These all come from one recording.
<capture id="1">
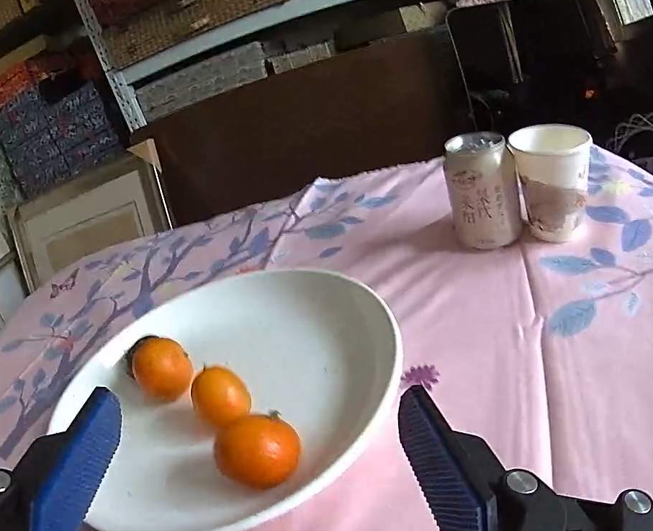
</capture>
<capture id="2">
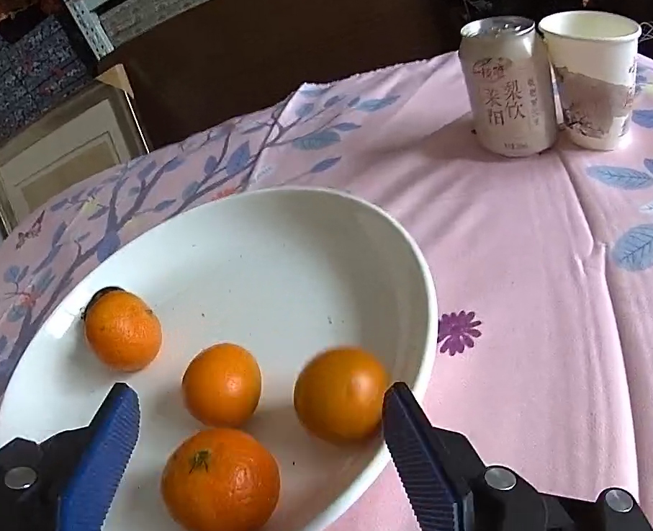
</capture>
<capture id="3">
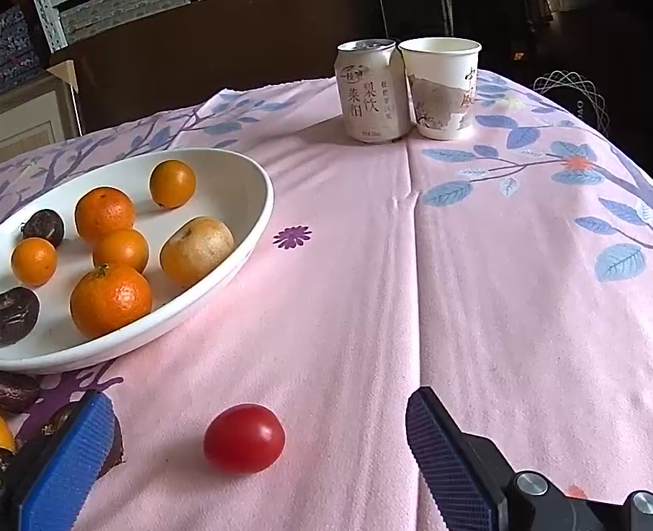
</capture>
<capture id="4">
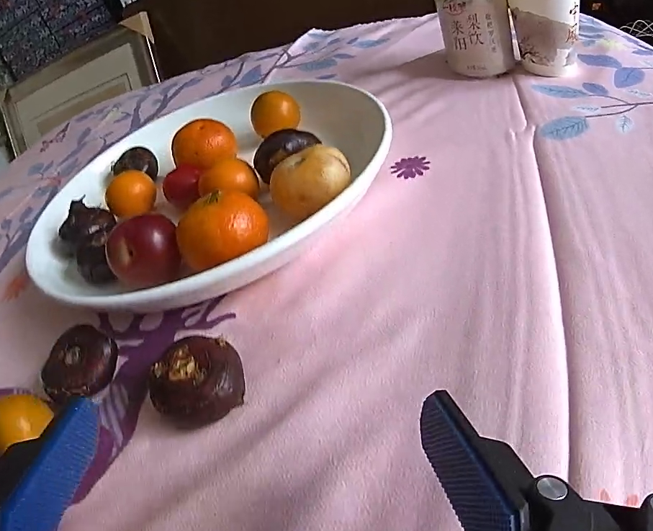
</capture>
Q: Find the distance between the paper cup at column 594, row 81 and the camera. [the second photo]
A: 22.7 centimetres
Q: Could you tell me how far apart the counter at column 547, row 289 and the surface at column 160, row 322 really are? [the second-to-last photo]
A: 19.5 centimetres
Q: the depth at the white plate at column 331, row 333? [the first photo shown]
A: 32.3 centimetres
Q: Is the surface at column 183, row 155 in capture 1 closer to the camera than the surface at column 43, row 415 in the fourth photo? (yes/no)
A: no
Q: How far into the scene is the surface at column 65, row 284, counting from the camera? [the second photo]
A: 36.3 centimetres
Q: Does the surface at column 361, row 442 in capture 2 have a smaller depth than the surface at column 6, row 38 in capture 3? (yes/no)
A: yes
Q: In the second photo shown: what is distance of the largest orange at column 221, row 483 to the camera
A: 13.4 centimetres
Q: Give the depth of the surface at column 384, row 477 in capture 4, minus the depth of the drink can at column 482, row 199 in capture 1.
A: -21.2 centimetres
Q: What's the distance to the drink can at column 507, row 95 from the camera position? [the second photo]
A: 26.0 centimetres
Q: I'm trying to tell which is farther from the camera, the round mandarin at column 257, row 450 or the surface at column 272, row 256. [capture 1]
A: the surface at column 272, row 256
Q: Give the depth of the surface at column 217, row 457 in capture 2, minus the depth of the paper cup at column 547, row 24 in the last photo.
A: -14.8 centimetres
